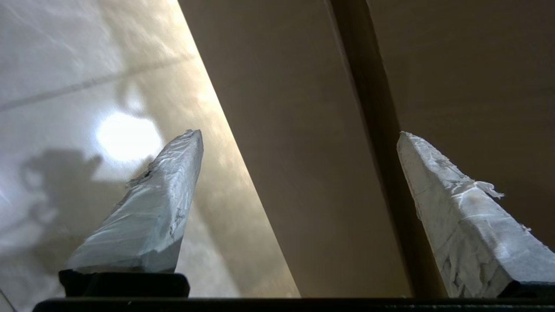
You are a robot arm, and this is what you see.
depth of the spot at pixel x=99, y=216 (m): 0.492
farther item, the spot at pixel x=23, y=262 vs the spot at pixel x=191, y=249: spot at pixel x=191, y=249
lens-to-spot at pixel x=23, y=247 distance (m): 0.421
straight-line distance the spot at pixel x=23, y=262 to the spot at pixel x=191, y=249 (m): 0.259
